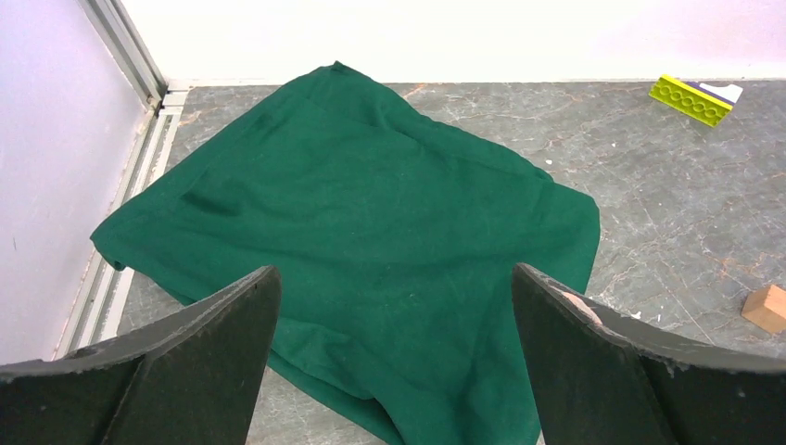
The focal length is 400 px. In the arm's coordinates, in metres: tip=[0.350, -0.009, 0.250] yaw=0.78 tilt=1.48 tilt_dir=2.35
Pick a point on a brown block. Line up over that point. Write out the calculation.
Brown block: pixel (765, 303)
Going straight down, the gripper lands at: (389, 377)
Error right in the picture: about 0.356 m
Error up in the picture: about 0.078 m
Picture right, in the arm's axes = (cos(yaw), sin(yaw)) = (cos(0.78), sin(0.78)) = (0.711, 0.703)
Picture up, in the arm's axes = (-sin(yaw), cos(yaw)) = (-0.703, 0.711)
Move = error right * picture right + error up * picture up = 0.356 * (0.711, 0.703) + 0.078 * (-0.703, 0.711) = (0.198, 0.306) m
Target = tip + move = (0.350, -0.009) + (0.198, 0.306) = (0.548, 0.297) m
Length of the move = sqrt(0.198^2 + 0.306^2) = 0.364 m
Already lined up (within 0.02 m)? 0.364 >= 0.02, so no
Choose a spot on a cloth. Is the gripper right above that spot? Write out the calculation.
Cloth: pixel (342, 190)
Going straight down, the gripper lands at: (389, 377)
Error right in the picture: about -0.048 m
Error up in the picture: about 0.180 m
Picture right, in the arm's axes = (cos(yaw), sin(yaw)) = (cos(0.78), sin(0.78)) = (0.711, 0.703)
Picture up, in the arm's axes = (-sin(yaw), cos(yaw)) = (-0.703, 0.711)
Move = error right * picture right + error up * picture up = -0.048 * (0.711, 0.703) + 0.180 * (-0.703, 0.711) = (-0.161, 0.094) m
Target = tip + move = (0.350, -0.009) + (-0.161, 0.094) = (0.189, 0.085) m
Length of the move = sqrt((-0.161)^2 + 0.094^2) = 0.186 m
Lined up (within 0.02 m)? 0.186 >= 0.02, so no
